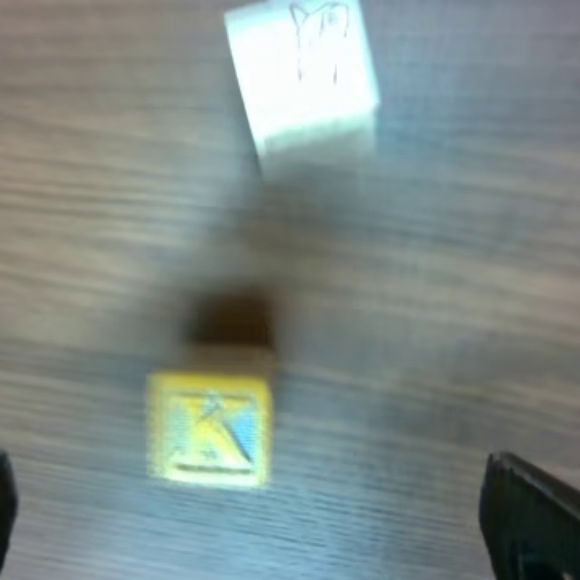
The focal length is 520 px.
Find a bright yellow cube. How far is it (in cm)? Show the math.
Pixel: (208, 408)
Edge pixels: (207, 484), (212, 372)
Span in pixels = √((212 - 207)² + (484 - 372)²) = 112 px
Real span ≈ 3.0 cm
Depth = focal length · real span / span in pixels = 520 · 3.0 / 112 = 13.9 cm
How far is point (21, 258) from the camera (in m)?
0.166
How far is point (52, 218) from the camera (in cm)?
16.3
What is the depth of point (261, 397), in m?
0.132
